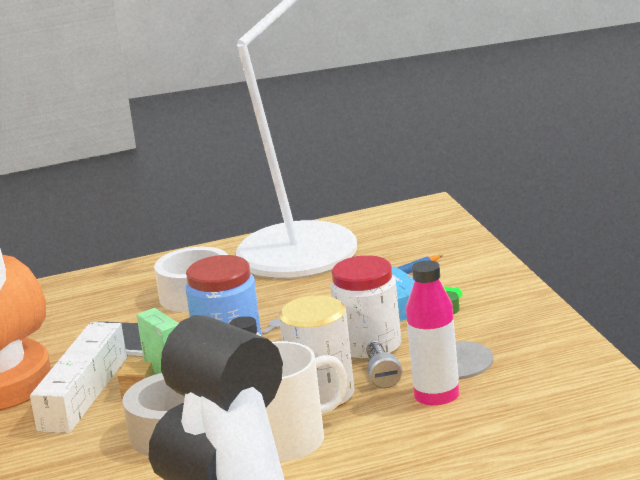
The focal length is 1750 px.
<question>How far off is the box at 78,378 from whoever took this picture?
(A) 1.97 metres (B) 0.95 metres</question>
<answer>A</answer>
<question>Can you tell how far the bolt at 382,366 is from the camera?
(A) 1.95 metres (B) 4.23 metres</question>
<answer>A</answer>
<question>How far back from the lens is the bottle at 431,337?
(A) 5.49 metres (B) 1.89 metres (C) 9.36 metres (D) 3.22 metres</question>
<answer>B</answer>
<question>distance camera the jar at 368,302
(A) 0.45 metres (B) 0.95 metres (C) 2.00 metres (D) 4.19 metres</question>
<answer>C</answer>
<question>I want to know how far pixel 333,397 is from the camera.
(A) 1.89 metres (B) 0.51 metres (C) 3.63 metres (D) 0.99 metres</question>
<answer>A</answer>
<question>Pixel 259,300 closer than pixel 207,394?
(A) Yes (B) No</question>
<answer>B</answer>
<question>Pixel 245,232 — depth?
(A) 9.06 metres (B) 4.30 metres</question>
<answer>B</answer>
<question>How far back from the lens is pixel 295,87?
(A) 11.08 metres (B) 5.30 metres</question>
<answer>B</answer>
